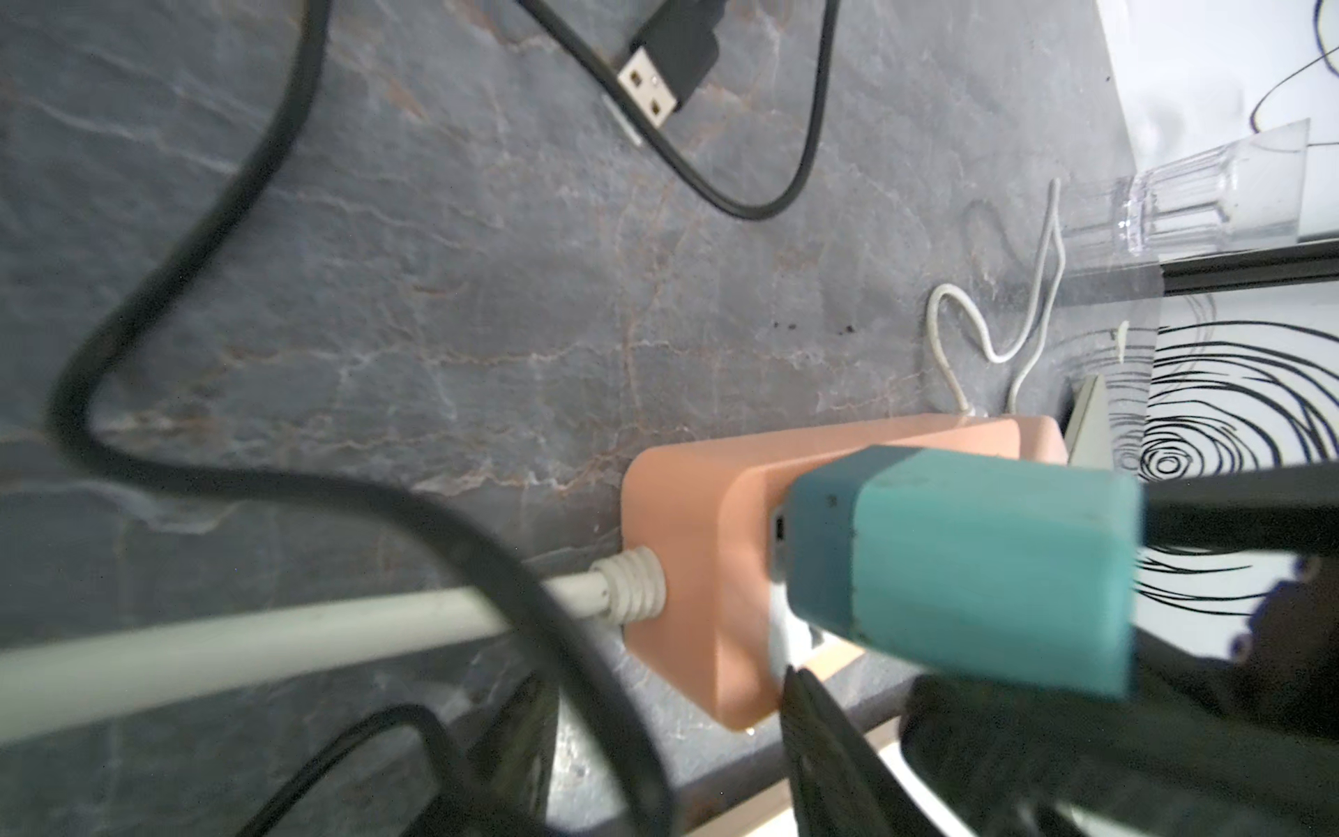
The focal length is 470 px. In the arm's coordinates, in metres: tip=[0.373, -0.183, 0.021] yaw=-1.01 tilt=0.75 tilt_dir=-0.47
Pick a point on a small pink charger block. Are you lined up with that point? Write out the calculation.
Small pink charger block: at (704, 492)
Going straight down, the gripper lands at: (665, 687)
Gap right in the image: about 0.003 m
Gap up in the image: about 0.039 m
Image right, in the arm's axes = (cos(yaw), sin(yaw)) = (cos(-1.01), sin(-1.01)) = (0.532, -0.847)
Image up, in the arm's axes = (-sin(yaw), cos(yaw)) = (0.847, 0.532)
Move = gap right * image right + gap up * image up = 0.003 * (0.532, -0.847) + 0.039 * (0.847, 0.532) = (0.035, 0.018) m
Goal = tip + move = (0.373, -0.183) + (0.035, 0.018) = (0.408, -0.165) m
Length of the move = sqrt(0.035^2 + 0.018^2) = 0.039 m
Lined up (within 0.02 m)? 0.039 >= 0.02, so no
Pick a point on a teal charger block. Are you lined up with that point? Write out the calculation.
Teal charger block: at (955, 559)
Going straight down, the gripper lands at: (665, 687)
Gap right in the image: about 0.017 m
Gap up in the image: about 0.035 m
Image right, in the arm's axes = (cos(yaw), sin(yaw)) = (cos(-1.01), sin(-1.01)) = (0.532, -0.847)
Image up, in the arm's axes = (-sin(yaw), cos(yaw)) = (0.847, 0.532)
Move = gap right * image right + gap up * image up = 0.017 * (0.532, -0.847) + 0.035 * (0.847, 0.532) = (0.039, 0.004) m
Goal = tip + move = (0.373, -0.183) + (0.039, 0.004) = (0.412, -0.179) m
Length of the move = sqrt(0.039^2 + 0.004^2) = 0.039 m
Lined up (within 0.02 m)? 0.039 >= 0.02, so no
